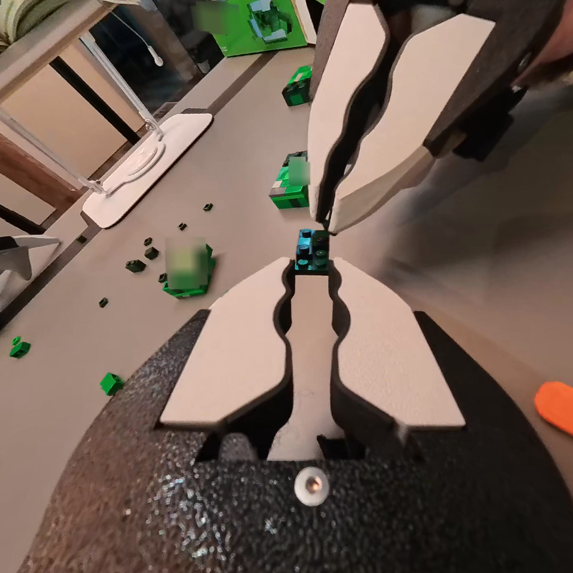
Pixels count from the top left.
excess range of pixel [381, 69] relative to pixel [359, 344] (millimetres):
38
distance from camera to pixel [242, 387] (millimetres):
72
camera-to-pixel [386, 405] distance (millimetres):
65
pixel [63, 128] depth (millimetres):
3043
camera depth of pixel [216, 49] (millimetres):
2597
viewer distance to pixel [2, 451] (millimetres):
265
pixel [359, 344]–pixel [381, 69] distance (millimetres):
117
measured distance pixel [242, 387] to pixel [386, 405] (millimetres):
34
